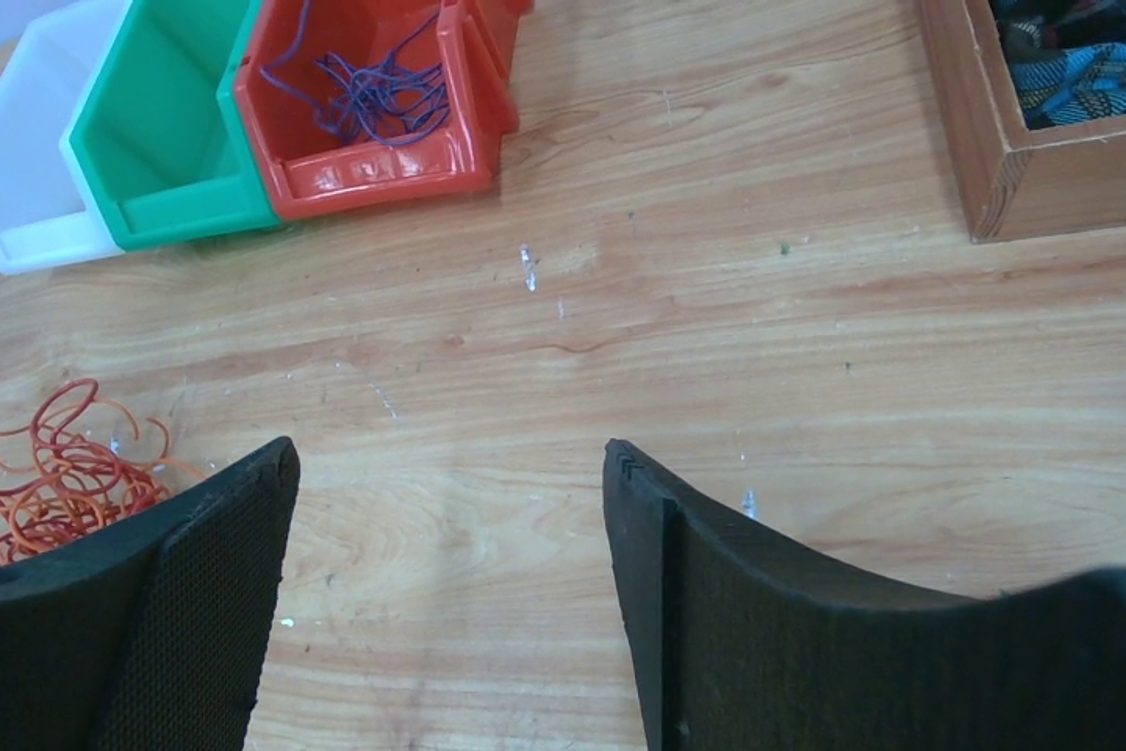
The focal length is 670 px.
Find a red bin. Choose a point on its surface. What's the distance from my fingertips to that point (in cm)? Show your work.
Where the fingertips would meet: at (451, 460), depth ≈ 14.9 cm
Red bin: at (326, 179), depth ≈ 33.2 cm
Forward = object depth - fingertip depth = 33.2 - 14.9 = 18.3 cm
Right of the fingertips ≈ -6.9 cm
Down from the fingertips ≈ -11.4 cm
Straight-line distance = √(forward² + right² + down²) = √(18.3² + (-6.9)² + (-11.4)²) = 22.6 cm
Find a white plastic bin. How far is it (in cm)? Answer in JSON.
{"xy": [39, 227], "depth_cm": 42.2}
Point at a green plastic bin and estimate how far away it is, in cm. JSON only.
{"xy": [160, 144], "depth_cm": 41.8}
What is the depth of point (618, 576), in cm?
13.5
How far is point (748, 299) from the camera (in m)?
0.260
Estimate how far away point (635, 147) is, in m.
0.312
